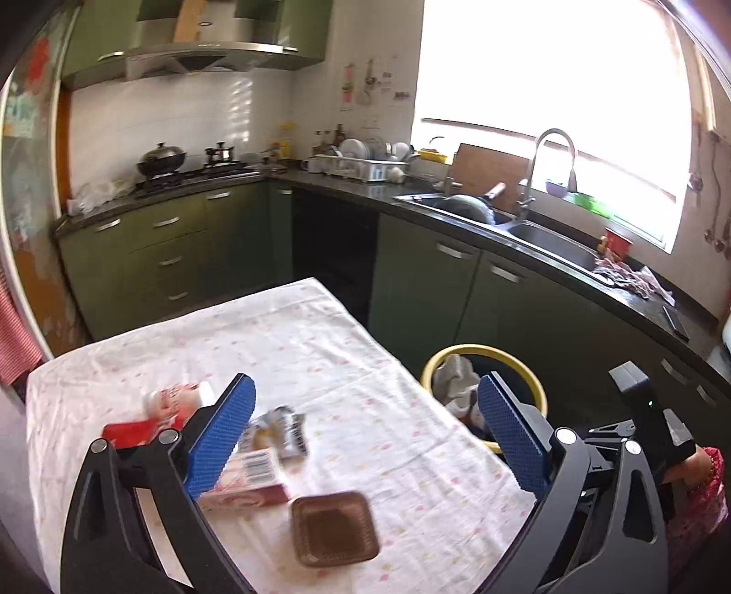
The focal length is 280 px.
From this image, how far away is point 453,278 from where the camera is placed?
33.26 inches

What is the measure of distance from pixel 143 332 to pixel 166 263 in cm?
116.0

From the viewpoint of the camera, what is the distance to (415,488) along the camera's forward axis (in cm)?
23.8

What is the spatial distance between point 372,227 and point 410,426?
0.831 m

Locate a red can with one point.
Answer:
(128, 432)

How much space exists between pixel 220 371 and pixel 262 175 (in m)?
1.410

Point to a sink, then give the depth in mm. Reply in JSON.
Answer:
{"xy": [544, 238], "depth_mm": 932}

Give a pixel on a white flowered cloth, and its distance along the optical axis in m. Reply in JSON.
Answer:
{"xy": [320, 357], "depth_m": 0.394}

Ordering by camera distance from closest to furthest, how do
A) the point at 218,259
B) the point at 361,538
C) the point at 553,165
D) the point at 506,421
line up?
the point at 506,421 → the point at 361,538 → the point at 553,165 → the point at 218,259

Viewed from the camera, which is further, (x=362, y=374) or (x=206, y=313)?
(x=206, y=313)

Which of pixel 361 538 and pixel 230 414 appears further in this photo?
pixel 361 538

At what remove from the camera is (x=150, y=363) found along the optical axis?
32.8 cm

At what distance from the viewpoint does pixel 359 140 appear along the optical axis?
155.8 cm

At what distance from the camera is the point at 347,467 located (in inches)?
10.08

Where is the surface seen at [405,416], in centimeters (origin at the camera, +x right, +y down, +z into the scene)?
(5.2, 14.0, 31.8)

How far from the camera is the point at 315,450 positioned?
269 millimetres

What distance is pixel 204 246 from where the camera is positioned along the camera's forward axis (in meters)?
1.365

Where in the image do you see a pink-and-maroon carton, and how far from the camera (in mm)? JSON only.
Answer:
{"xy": [247, 480], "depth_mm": 184}

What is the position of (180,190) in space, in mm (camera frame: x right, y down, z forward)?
(-929, -564, 1137)

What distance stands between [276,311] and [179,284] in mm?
1250

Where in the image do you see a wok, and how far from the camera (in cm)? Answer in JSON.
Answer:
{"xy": [162, 160], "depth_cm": 108.9}

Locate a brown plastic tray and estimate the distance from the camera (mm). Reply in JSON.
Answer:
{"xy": [335, 528], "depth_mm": 176}

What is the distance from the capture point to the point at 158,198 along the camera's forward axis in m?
1.064
